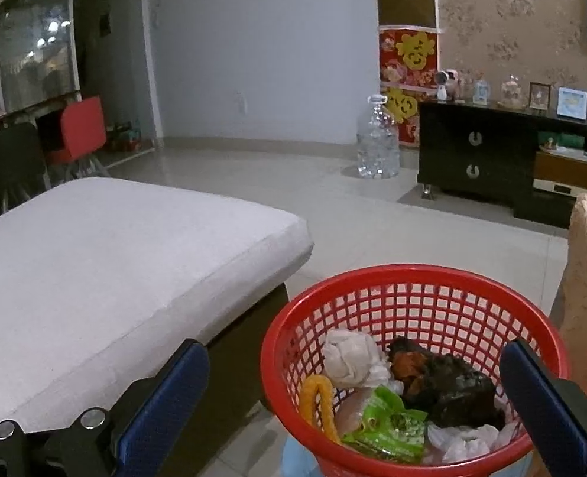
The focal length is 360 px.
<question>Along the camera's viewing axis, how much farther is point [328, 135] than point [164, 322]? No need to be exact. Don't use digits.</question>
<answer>one hundred ninety-four centimetres</answer>
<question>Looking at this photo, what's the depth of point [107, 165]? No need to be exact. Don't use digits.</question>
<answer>three hundred nineteen centimetres</answer>
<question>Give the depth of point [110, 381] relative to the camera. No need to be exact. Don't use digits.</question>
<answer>thirty-one centimetres</answer>
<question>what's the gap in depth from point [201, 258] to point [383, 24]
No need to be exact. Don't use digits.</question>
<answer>one hundred twenty-six centimetres</answer>
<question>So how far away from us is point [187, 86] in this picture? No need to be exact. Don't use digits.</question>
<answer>two hundred ninety-six centimetres</answer>
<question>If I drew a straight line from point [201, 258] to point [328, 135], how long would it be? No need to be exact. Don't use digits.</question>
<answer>two hundred one centimetres</answer>
